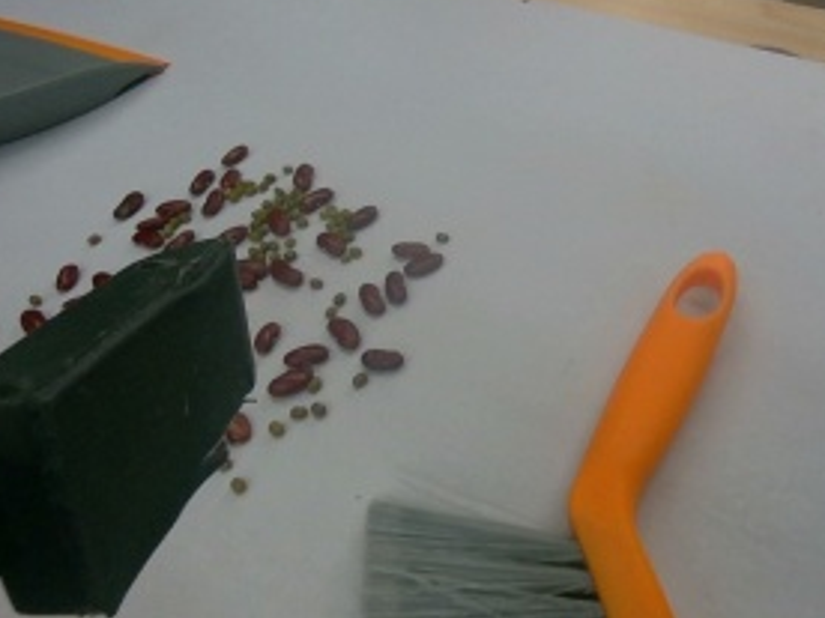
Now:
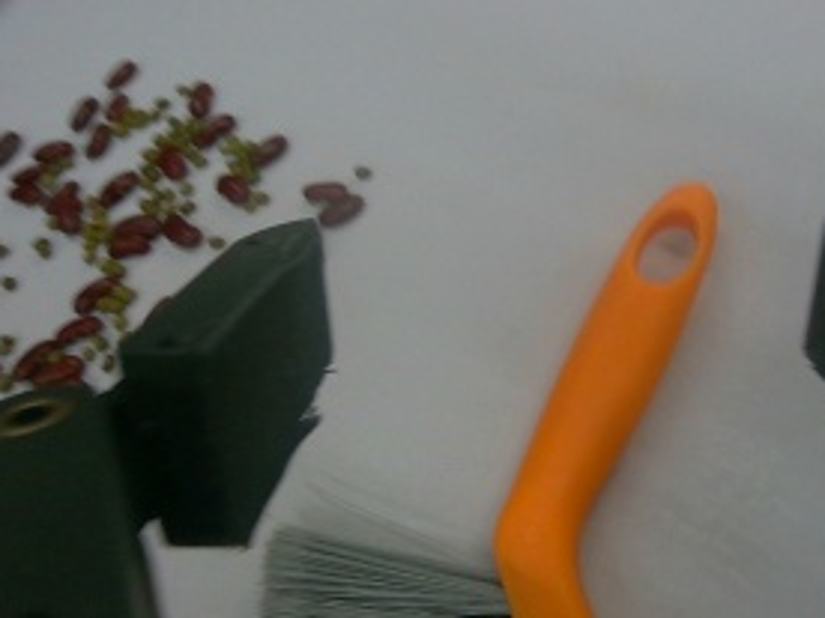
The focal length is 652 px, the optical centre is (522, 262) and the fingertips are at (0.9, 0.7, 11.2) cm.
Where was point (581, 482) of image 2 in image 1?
[637, 464]
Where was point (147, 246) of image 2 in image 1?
[256, 283]
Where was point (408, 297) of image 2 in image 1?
[480, 331]
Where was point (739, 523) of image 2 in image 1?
[765, 511]
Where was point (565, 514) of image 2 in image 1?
[626, 486]
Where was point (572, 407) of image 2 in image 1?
[627, 408]
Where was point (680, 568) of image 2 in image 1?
[718, 544]
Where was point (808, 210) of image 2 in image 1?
[806, 280]
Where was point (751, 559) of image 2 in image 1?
[777, 539]
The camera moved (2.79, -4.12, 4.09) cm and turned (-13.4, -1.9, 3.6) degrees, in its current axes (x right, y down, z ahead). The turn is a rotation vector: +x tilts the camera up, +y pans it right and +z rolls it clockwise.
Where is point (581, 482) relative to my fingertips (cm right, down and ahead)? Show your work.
In image 1: (637, 464)
Lens distortion: small
Corrected for the turn = (637, 464) rotated by (13.4, 1.9, -3.6) degrees = (662, 298)
Shift in y = 298 − 482 = -184 px
Pixels from centre = 298 − 262 = 36 px
Depth = (focal length × move down − pixels from centre × move ahead) / shift = (652 × (-4.12) − 36 × 4.09) / (-184) = (-2686.24 − 147.24) / (-184) = -2833.48 / (-184) = 15.4 cm
Right of the camera = (x − centre x) × depth / focal length = (581 − 522) × 15.4 / 652 = 1.4 cm
Down from the camera = (y − centre y) × depth / focal length = (482 − 262) × 15.4 / 652 = 5.2 cm
From the fingertips = (right, down, depth) − fingertips = (1.4, 5.2, 15.4) − (0.9, 0.7, 11.2) = (0.5, 4.5, 4.2) cm
If I closed now, would that point be between the fingertips? no
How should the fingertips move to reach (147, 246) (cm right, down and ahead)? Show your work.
In image 1: (256, 283)
Lens distortion: small
Corrected for the turn = (256, 283) rotated by (13.4, 1.9, -3.6) degrees = (274, 146)
Shift in x = 274 − 147 = 127 px
Pixels from centre = 274 − 522 = -248 px
Depth = (focal length × move right − pixels from centre × move ahead) / shift = (652 × 2.79 − (-248) × 4.09) / 127 = (1819.08 − (-1014.32)) / 127 = 2833.4 / 127 = 22.3 cm
Right of the camera = (x − centre x) × depth / focal length = (147 − 522) × 22.3 / 652 = -12.8 cm
Down from the camera = (y − centre y) × depth / focal length = (246 − 262) × 22.3 / 652 = -0.5 cm
From the fingertips = (right, down, depth) − fingertips = (-12.8, -0.5, 22.3) − (0.9, 0.7, 11.2) = (-13.7, -1.2, 11.1) cm
If I closed now, would that point be between the fingertips? no
